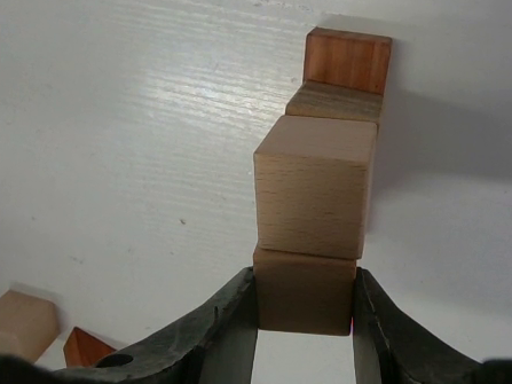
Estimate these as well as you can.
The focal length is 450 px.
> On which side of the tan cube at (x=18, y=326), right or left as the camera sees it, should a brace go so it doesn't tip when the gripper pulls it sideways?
right
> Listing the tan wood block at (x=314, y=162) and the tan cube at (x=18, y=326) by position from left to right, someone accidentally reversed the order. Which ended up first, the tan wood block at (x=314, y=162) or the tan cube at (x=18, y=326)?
the tan wood block
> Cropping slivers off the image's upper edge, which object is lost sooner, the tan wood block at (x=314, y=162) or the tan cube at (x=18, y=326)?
the tan wood block
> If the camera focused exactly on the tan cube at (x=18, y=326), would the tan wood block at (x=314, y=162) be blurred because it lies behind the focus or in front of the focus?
in front of the focus
